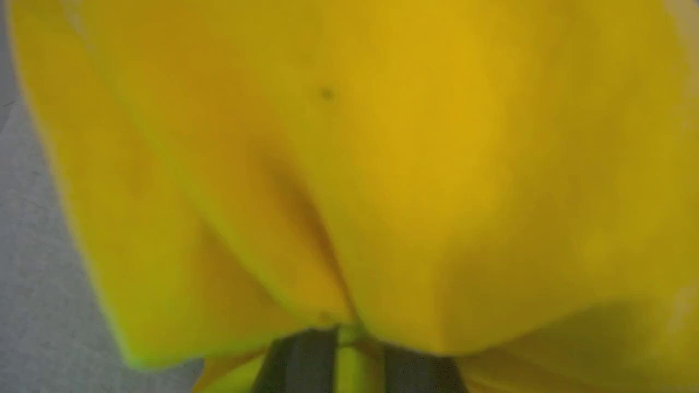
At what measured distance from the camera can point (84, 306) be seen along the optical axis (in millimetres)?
95

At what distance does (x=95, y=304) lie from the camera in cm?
9.5

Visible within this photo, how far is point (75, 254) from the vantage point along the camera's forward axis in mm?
97

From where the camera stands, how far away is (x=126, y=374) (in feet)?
0.308

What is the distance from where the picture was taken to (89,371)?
93mm
